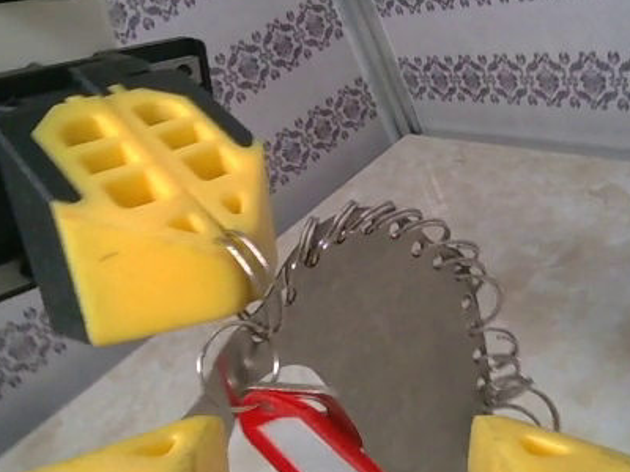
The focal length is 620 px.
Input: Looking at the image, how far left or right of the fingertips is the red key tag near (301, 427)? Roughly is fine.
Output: It's 0.01 meters to the left.
